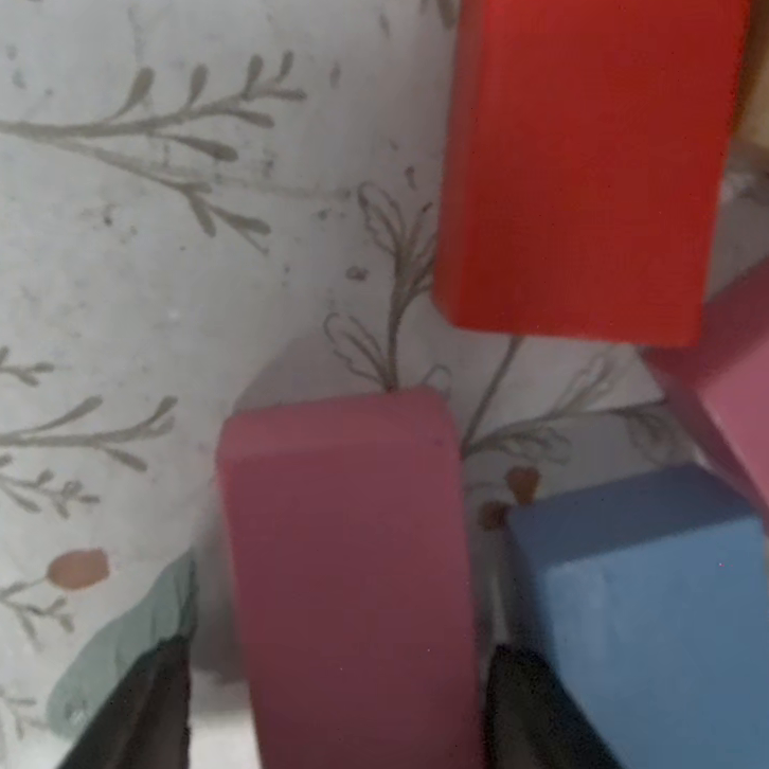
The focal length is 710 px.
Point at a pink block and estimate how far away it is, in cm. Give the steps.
Position in the image: (338, 474)
Edge pixels: (245, 668), (474, 639)
Apparent size = √((474 − 245)² + (668 − 639)²) = 231 px
True size ≈ 2.8 cm
Depth = focal length × true size / apparent size = 710 × 2.8 / 231 = 8.6 cm
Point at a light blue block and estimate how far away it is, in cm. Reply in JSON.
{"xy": [642, 602], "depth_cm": 8.9}
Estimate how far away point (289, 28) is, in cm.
9.0
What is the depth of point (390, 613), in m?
0.086
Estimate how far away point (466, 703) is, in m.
0.088
